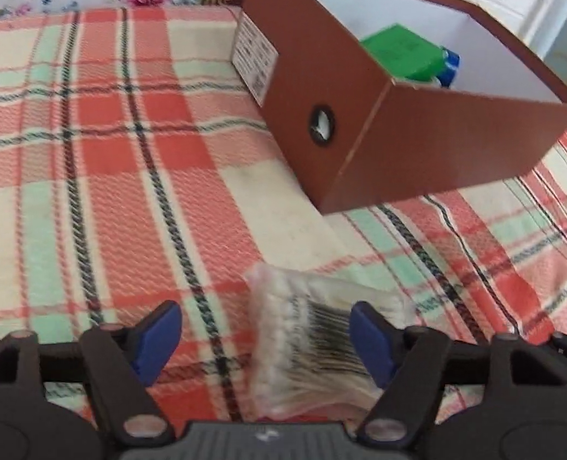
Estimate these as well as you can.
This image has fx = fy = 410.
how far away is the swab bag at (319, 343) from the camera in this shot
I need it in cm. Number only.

15.8

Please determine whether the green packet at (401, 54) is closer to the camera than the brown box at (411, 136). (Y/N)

N.

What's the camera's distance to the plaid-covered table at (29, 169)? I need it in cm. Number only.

20.6

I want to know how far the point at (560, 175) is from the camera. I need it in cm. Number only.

42.8

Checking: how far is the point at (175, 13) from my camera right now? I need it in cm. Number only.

37.2

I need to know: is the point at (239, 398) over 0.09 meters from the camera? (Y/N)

Y.

